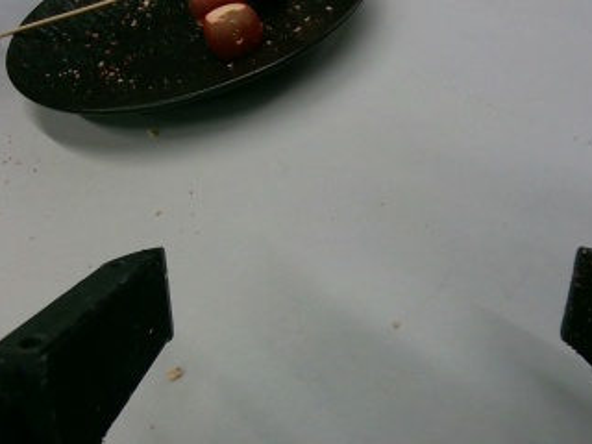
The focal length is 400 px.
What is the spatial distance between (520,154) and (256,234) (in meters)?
0.105

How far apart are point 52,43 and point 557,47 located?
0.888 ft

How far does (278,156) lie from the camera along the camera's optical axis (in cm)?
17.4

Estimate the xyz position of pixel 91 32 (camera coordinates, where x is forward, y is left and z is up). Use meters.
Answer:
(0.252, 0.123, 0.115)

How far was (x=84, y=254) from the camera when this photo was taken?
0.535ft

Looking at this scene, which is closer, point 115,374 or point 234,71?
point 115,374

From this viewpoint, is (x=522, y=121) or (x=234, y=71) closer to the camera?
(x=522, y=121)

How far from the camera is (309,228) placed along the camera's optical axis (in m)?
0.148

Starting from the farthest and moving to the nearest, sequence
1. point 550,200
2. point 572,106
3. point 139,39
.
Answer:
point 139,39
point 572,106
point 550,200

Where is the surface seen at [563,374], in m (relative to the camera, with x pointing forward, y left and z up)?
(0.101, -0.071, -0.041)

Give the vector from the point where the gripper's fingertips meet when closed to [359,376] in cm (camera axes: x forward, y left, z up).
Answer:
(0.2, 0.0, -3.8)

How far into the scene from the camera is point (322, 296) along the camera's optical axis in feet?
0.428

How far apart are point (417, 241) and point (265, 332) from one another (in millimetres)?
58

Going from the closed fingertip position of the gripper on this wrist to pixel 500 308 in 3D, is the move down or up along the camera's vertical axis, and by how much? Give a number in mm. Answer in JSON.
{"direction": "down", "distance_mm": 19}

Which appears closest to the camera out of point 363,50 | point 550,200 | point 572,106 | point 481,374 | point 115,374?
point 115,374

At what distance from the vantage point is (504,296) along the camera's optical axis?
11.7cm

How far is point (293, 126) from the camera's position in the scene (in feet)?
0.601

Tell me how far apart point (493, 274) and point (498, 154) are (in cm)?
5.3

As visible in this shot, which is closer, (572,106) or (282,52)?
(572,106)

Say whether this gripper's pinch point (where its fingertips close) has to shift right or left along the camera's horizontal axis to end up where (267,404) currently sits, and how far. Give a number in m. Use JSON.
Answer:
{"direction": "left", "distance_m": 0.026}

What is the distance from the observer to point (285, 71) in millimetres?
211

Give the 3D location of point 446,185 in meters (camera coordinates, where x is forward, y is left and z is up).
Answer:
(0.146, -0.056, 0.013)

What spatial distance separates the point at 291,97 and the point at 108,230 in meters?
0.101

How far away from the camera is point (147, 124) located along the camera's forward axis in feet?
0.677

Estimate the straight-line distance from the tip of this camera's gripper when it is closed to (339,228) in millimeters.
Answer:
34

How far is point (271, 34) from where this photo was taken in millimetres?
212

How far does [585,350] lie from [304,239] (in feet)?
0.297
